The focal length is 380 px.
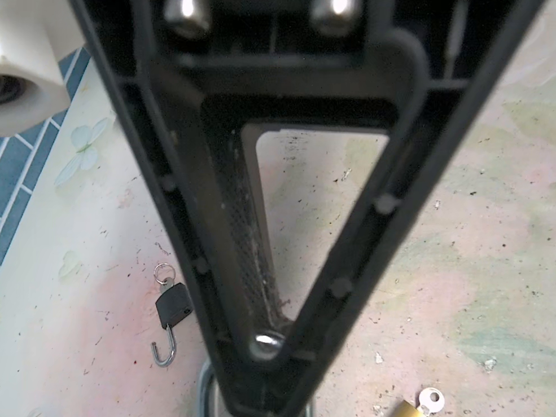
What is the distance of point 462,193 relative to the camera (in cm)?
28.6

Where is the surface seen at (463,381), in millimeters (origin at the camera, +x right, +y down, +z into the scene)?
(110, 97, 218)

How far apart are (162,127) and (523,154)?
0.288 m

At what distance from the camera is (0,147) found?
571mm

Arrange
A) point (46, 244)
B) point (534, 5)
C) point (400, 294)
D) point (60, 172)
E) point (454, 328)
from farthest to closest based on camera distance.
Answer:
point (60, 172) > point (46, 244) > point (400, 294) > point (454, 328) > point (534, 5)

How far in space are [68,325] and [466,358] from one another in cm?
38.1

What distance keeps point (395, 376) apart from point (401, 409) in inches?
0.88

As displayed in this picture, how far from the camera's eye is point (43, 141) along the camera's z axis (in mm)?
634

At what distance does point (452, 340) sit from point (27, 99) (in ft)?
0.792

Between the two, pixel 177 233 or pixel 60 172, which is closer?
pixel 177 233

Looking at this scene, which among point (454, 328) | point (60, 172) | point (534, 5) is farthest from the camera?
point (60, 172)

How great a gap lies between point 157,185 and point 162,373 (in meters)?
0.286

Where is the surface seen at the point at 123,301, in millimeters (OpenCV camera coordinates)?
(-159, 90, 370)

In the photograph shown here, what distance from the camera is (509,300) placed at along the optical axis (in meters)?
0.234

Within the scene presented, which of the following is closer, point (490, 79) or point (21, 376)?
point (490, 79)

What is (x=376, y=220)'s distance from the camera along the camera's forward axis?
0.206 feet

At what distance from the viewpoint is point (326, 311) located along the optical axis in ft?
0.221

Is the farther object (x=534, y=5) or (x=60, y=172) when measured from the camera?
(x=60, y=172)

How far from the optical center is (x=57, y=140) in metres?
0.614

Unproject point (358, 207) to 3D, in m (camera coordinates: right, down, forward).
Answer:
(0.013, 0.001, 0.063)

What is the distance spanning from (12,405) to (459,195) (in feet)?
1.532

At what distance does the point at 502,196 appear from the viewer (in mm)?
272

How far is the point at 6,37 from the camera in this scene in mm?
93
